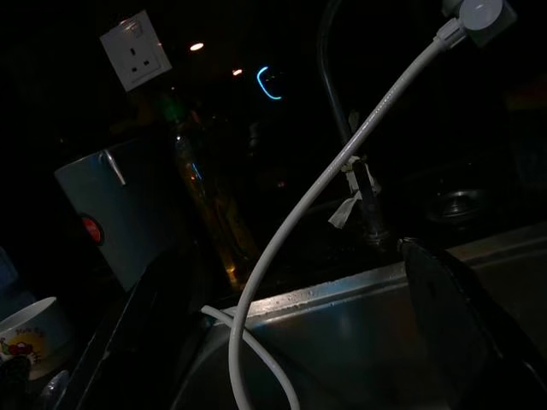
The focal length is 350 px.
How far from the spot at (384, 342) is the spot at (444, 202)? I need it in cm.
19.7cm.
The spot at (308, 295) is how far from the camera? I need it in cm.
44.2cm.
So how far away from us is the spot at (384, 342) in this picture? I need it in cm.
41.0cm.
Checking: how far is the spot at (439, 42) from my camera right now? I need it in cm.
31.3cm.
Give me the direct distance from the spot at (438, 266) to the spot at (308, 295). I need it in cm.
37.5cm.
